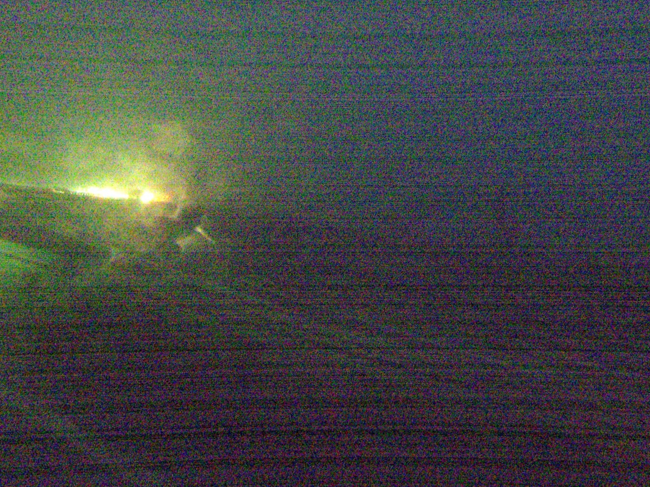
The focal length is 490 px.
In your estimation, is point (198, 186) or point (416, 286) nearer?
point (198, 186)

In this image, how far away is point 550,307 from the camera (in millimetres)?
22977

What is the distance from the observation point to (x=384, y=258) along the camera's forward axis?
1758 inches

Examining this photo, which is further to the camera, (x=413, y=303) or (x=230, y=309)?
(x=413, y=303)

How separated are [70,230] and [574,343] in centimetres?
2019

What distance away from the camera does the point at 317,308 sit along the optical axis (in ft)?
41.6

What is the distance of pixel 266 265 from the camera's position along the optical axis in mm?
21306

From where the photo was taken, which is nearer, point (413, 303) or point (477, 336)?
point (477, 336)

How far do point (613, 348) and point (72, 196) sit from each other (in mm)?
57181

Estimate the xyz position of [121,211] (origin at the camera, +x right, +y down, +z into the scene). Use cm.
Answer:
(-410, -64, 1048)

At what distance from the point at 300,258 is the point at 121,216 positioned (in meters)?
18.7

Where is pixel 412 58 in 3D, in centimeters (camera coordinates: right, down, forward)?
(23, -47, 125)

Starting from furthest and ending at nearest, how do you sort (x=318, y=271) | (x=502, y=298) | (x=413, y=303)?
(x=502, y=298) → (x=318, y=271) → (x=413, y=303)

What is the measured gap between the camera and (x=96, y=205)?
2402 inches

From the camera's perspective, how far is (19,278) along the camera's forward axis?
8.08m

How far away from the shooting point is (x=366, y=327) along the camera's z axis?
11.3 meters

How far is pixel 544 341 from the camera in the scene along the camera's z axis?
12.0 meters

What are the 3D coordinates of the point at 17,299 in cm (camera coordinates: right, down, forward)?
(-420, 74, 724)

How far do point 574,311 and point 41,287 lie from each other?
2302cm

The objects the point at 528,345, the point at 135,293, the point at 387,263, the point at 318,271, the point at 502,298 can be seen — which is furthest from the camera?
the point at 387,263

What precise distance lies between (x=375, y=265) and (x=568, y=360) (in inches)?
931

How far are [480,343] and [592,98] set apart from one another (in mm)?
9960

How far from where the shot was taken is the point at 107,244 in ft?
62.4
